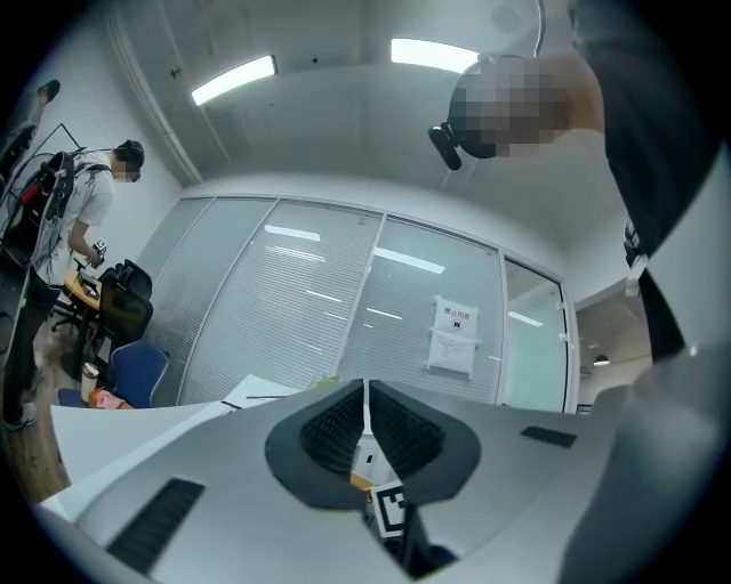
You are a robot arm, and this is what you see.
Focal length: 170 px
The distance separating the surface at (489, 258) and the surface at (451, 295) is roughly 64 centimetres.
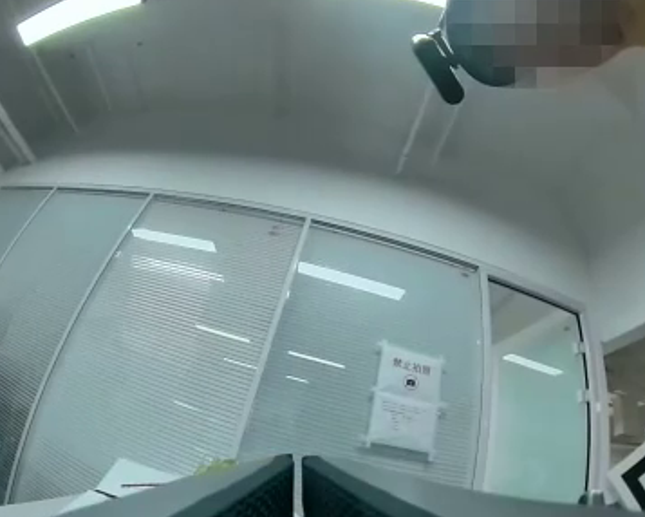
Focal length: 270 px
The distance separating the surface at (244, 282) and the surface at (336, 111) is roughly 184 centimetres.
